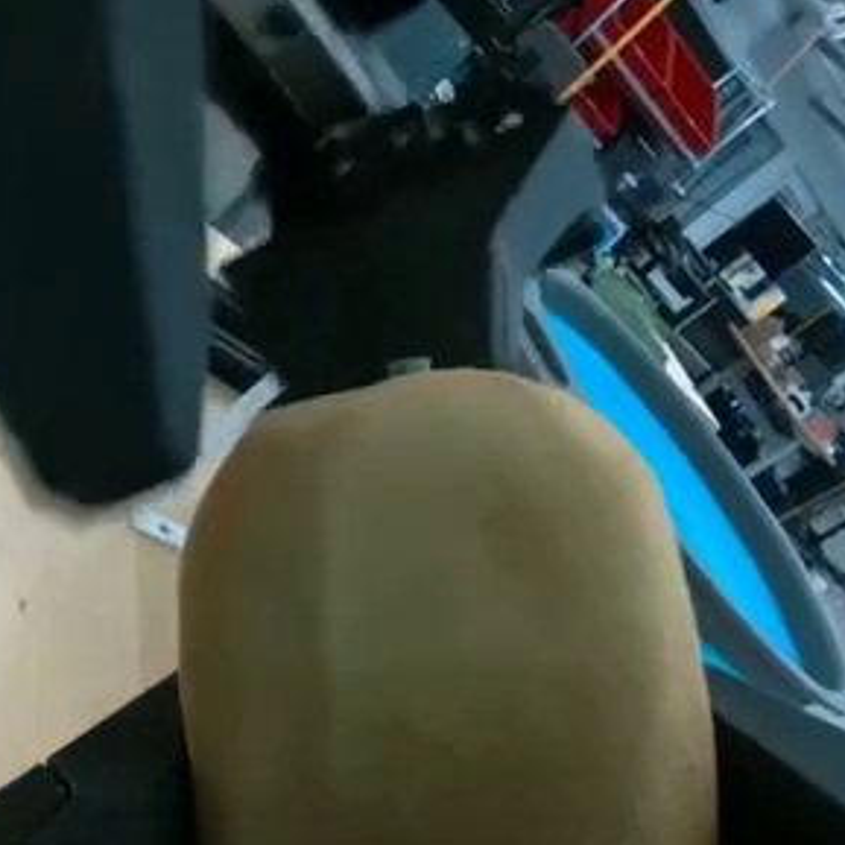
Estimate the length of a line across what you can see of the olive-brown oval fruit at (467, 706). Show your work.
Physical size ≈ 4.0 cm
Edges: (185, 706), (706, 706)
Size in pixels = 706 - 185 = 521 px
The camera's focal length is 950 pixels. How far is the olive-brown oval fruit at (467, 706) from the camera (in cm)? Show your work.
Depth = focal length * physical size / size in pixels = 950 * 4.0 / 521 = 7.3 cm
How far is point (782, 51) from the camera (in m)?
4.75
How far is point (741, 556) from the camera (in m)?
0.42
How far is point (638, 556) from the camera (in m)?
0.07
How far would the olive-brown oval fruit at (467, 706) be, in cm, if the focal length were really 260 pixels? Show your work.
Depth = focal length * physical size / size in pixels = 260 * 4.0 / 521 = 2.0 cm
